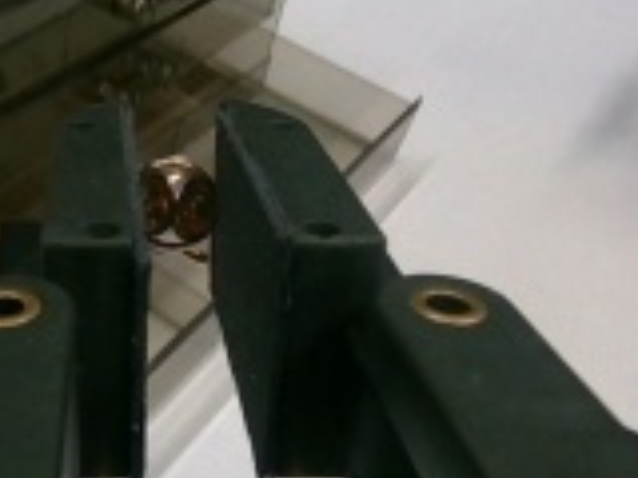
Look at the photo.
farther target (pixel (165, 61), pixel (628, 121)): Pixel (628, 121).
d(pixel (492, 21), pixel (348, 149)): 18.4 cm.
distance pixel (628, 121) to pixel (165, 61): 26.1 cm.
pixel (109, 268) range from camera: 7.9 cm.
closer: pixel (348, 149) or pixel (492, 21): Pixel (348, 149).
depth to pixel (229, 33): 34.0 cm.
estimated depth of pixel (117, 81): 27.6 cm.
